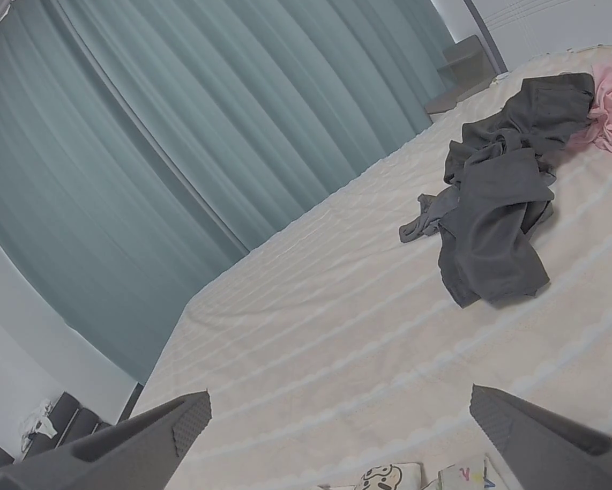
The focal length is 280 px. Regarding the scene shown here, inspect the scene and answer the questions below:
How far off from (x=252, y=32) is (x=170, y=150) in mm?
757

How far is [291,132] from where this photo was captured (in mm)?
1426

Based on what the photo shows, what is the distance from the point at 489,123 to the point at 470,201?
0.908 feet

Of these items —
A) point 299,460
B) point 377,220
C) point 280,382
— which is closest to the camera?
point 299,460

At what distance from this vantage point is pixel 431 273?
16.30 inches

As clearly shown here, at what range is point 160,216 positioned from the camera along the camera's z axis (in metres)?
1.576

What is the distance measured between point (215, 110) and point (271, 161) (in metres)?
0.406

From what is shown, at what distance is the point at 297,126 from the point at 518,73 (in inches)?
41.22

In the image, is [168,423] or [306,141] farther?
[306,141]

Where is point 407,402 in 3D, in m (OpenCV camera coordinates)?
(0.111, 0.178, 0.271)

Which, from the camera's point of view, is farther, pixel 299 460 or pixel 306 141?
pixel 306 141

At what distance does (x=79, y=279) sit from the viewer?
1723 mm

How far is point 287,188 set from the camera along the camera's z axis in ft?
5.051

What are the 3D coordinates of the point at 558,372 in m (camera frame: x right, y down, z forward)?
(0.230, 0.117, 0.178)

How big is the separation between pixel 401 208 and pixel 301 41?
3.756 ft

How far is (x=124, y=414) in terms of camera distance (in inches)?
71.95

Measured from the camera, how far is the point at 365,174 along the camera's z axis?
3.753 ft

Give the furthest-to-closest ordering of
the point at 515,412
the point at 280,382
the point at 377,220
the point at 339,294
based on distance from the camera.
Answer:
the point at 377,220 > the point at 339,294 > the point at 280,382 > the point at 515,412

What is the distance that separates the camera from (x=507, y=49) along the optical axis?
88.6cm

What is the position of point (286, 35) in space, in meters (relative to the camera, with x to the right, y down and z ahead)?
(-0.117, -1.068, 1.230)

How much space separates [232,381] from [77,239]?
1.805m

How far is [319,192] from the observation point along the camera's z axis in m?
1.552

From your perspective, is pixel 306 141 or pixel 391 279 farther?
pixel 306 141
